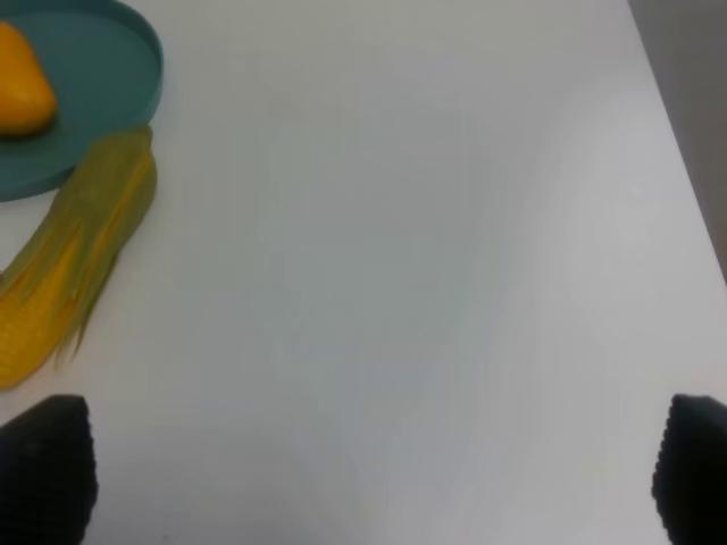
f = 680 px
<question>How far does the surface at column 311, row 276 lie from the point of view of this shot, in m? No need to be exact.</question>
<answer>Somewhere near 0.45 metres.</answer>
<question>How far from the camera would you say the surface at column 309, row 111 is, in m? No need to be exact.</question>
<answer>Close to 0.54 metres.</answer>
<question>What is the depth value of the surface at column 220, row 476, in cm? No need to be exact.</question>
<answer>It's about 37 centimetres away.</answer>
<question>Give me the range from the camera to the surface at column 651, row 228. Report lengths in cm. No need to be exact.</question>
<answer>Depth: 47 centimetres.</answer>
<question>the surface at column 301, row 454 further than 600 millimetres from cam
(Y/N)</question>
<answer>N</answer>
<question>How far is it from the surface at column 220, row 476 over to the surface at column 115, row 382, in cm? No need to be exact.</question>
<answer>It's about 9 centimetres.</answer>
